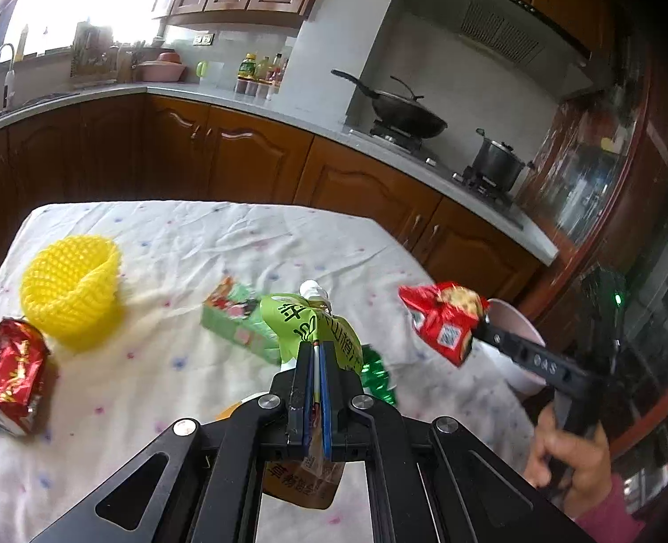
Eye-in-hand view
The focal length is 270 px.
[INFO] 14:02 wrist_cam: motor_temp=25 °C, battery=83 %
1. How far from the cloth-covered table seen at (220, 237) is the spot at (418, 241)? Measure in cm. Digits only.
70.2
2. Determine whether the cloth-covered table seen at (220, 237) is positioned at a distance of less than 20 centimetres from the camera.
no
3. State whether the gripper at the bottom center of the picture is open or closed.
The gripper is nearly closed, with its jaws brought close together.
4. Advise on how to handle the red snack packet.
Grip gently to avoid crushing it.
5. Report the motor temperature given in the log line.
The motor temperature is 25 °C.
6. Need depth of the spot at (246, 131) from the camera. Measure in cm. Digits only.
85.9
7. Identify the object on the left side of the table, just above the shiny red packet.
It is a yellow basket-like object with a bumpy, woven texture.
